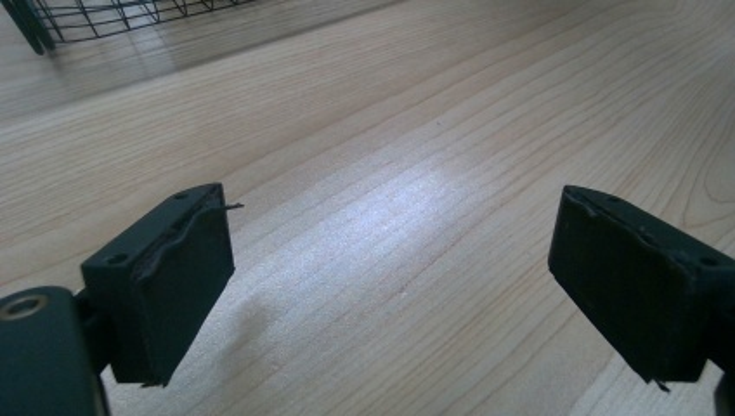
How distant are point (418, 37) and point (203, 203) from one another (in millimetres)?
168

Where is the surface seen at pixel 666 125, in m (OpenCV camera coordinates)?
(0.166, -0.046, 0.207)

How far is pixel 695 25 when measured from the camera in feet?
0.881

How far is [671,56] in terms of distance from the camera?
9.58 inches

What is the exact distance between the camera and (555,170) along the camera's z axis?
0.177 metres

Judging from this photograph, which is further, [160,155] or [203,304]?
[160,155]

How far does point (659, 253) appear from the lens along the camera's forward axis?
0.065 metres

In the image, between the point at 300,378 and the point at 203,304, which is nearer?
the point at 203,304

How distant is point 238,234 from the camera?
137 millimetres

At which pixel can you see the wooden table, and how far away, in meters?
(416, 156), 0.168 meters

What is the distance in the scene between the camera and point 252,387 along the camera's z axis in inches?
4.51

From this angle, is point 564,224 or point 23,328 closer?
point 23,328

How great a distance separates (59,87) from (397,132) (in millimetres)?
144

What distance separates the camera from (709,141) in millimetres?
207

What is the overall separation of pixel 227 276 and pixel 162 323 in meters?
0.030

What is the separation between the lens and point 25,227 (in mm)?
127

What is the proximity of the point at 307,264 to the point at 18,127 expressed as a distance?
0.408ft

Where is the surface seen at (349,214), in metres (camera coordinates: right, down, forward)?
(-0.007, 0.002, 0.149)
